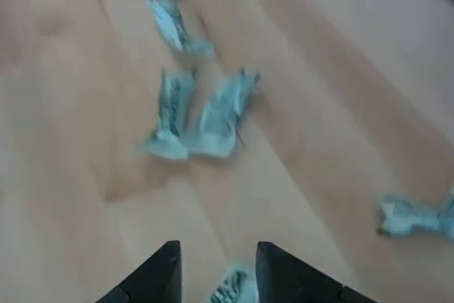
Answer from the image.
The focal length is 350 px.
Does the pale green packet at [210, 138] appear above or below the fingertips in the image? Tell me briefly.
In the image, the pale green packet at [210, 138] is above the fingertips.
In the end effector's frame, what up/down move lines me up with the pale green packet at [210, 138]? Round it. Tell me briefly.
Move 2 centimetres up.
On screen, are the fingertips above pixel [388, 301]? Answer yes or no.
Yes.
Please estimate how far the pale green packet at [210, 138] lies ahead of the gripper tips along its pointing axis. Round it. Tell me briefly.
About 8 centimetres along the axis.
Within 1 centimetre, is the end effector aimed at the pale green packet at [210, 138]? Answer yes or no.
No.
